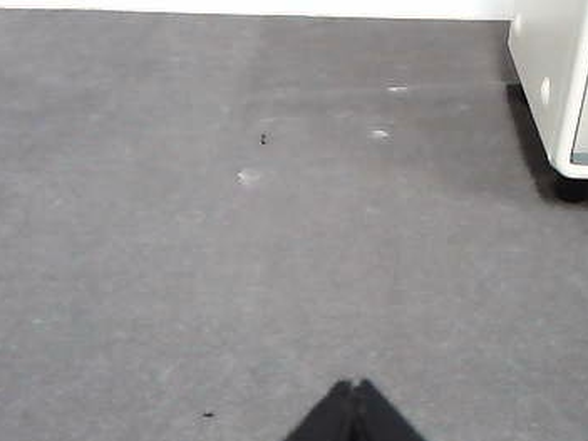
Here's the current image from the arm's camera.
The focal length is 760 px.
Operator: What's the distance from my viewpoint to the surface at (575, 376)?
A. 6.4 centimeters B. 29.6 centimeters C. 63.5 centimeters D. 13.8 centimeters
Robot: B
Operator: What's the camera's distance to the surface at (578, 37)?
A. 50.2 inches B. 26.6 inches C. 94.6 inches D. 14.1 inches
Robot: D
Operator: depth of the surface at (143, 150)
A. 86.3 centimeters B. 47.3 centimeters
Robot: B
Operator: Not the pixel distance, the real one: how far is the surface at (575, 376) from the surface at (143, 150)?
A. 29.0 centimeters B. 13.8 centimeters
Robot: A
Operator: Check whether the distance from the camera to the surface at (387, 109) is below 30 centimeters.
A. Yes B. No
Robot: B
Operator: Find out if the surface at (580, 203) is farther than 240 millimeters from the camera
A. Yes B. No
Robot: A
